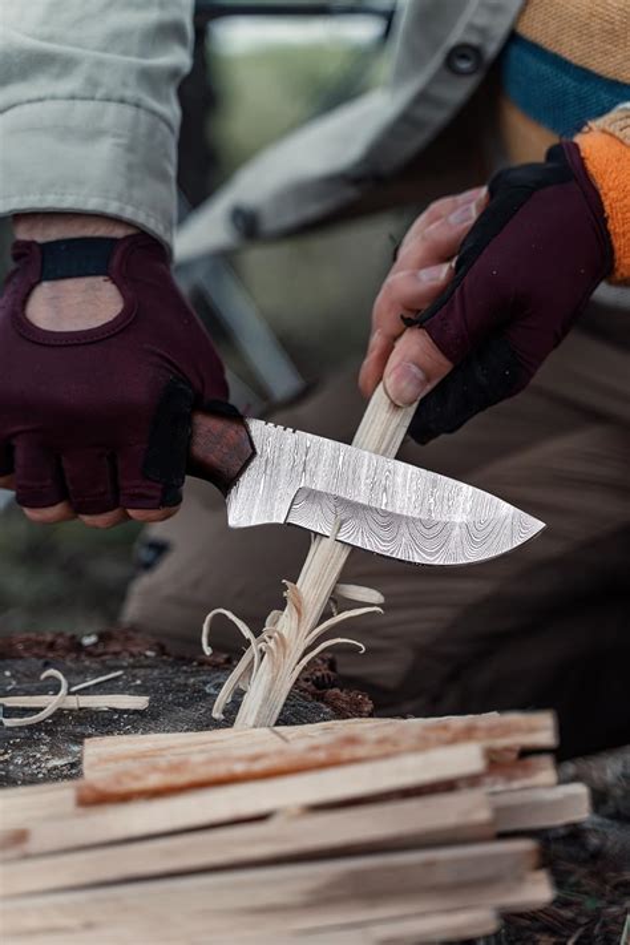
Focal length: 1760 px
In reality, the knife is 4 centimeters wide.
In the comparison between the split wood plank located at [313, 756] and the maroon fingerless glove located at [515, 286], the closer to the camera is the split wood plank.
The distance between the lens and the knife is 75 centimeters.
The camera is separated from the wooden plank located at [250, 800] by 58 centimeters.
